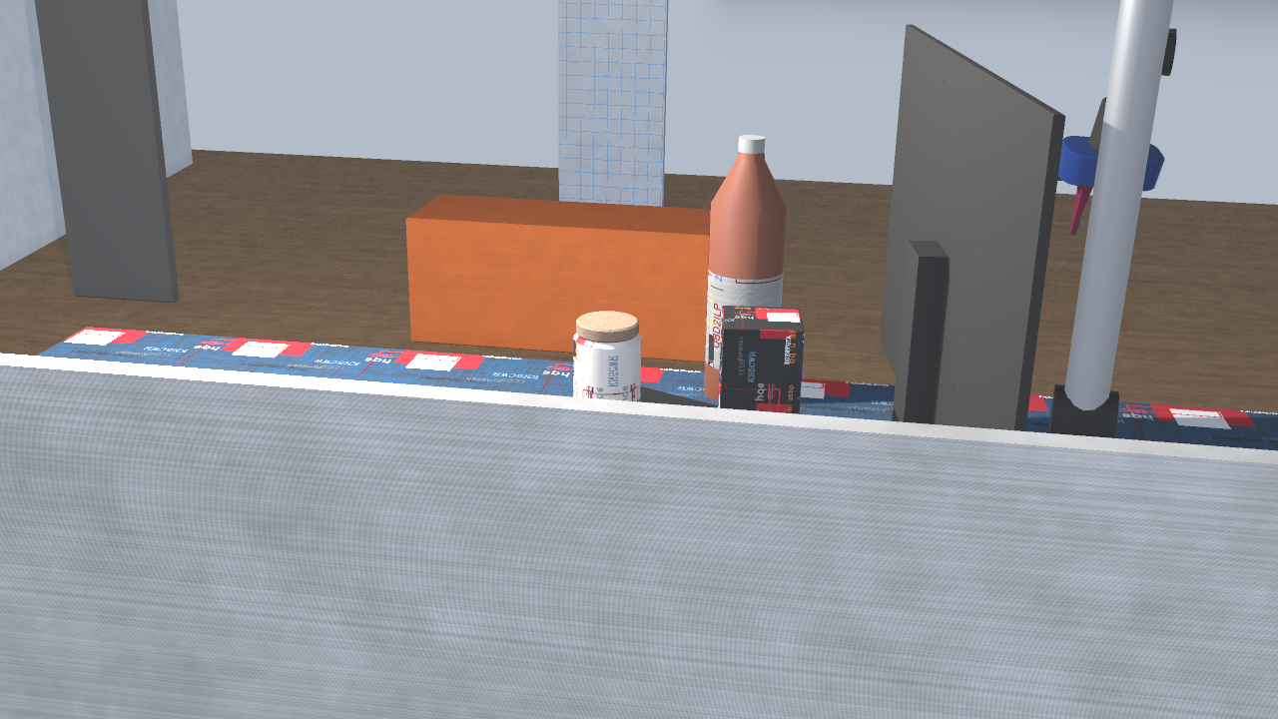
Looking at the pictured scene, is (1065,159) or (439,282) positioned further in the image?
(439,282)

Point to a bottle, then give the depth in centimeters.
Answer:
[743,247], 149.9 centimeters

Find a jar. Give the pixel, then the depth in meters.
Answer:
(607, 357), 1.400 meters

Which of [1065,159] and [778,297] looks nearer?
[778,297]

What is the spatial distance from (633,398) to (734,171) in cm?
29.1

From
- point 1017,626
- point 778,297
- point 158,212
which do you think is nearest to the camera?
point 1017,626

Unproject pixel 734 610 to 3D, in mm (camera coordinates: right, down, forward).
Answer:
(59, 155, 813)

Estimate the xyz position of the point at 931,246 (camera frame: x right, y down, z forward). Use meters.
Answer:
(0.262, -0.102, 1.181)

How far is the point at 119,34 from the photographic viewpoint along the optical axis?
371.9 centimetres

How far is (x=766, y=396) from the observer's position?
4.036 ft

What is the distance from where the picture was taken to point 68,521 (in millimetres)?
871

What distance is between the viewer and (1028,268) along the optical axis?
89.7cm

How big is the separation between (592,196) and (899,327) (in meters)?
3.071

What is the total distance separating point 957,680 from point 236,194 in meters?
4.969

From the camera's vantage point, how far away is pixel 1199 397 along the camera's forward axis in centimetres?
338.4

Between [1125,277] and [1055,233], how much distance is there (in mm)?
3941

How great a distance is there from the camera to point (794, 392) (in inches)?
48.34

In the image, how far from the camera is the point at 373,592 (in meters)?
0.851

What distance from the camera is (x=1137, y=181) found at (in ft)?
3.840
